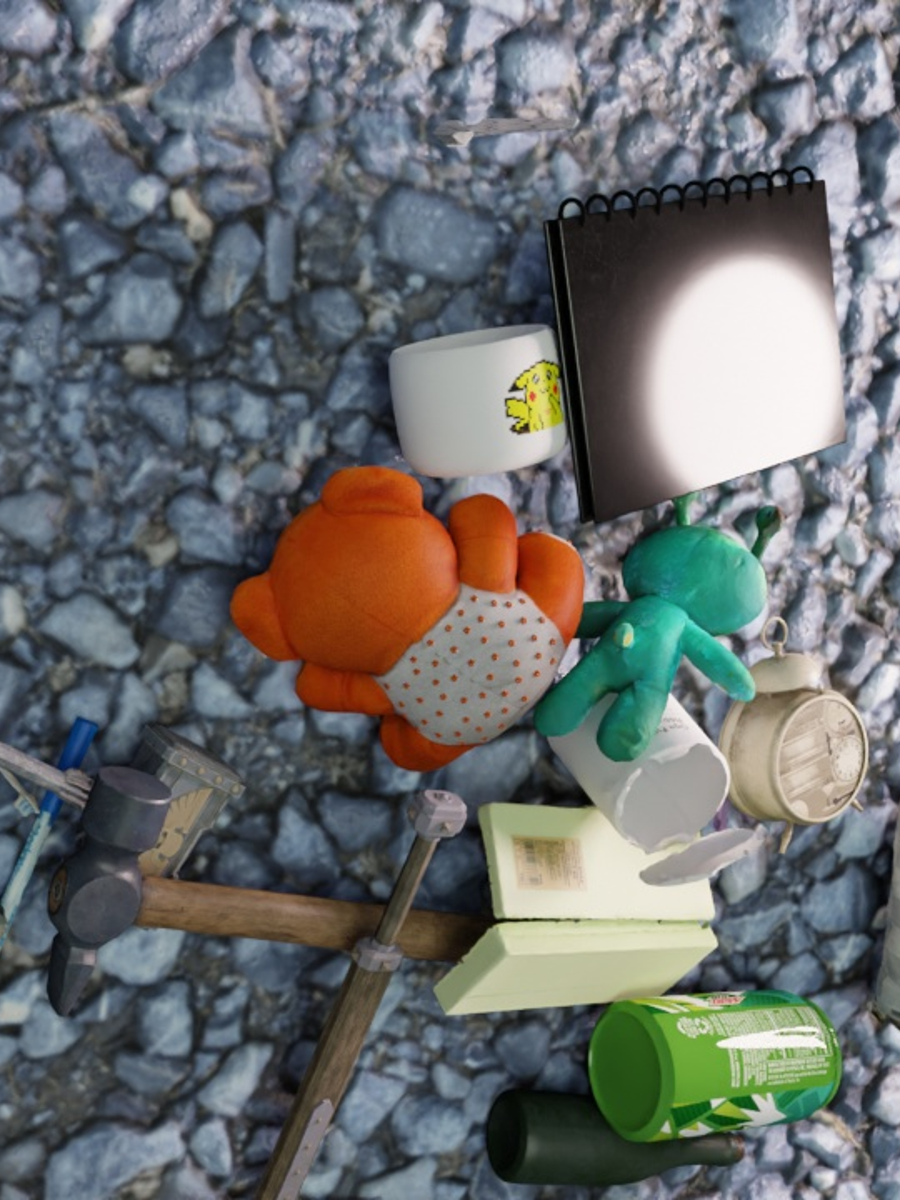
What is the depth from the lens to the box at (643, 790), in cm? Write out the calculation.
Opposite edges: (602, 699), (719, 871)
True size across the line of sight ≈ 11.9 cm
Apparent size = sqrt((719 - 602)^2 + (871 - 699)^2) = 208 px
Focal length ≈ 1530 px
Distance from the camera = focal length * true size / apparent size = 1530 * 11.9 / 208 = 87.5 cm
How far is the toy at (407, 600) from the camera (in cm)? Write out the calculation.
Opposite edges: (284, 529), (542, 698)
True size across the line of sight ≈ 16.9 cm
Apparent size = sqrt((542 - 284)^2 + (698 - 529)^2) = 308 px
Distance from the camera = focal length * true size / apparent size = 1530 * 16.9 / 308 = 84.0 cm
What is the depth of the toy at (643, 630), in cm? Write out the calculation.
Opposite edges: (538, 731), (776, 508)
True size across the line of sight ≈ 18.6 cm
Apparent size = sqrt((776 - 538)^2 + (731 - 508)^2) = 326 px
Distance from the camera = focal length * true size / apparent size = 1530 * 18.6 / 326 = 87.3 cm
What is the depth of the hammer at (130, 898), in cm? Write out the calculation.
Opposite edges: (47, 982), (486, 922)
True size across the line of sight ≈ 24.7 cm
Apparent size = sqrt((486 - 47)^2 + (982 - 922)^2) = 443 px
Distance from the camera = focal length * true size / apparent size = 1530 * 24.7 / 443 = 85.3 cm
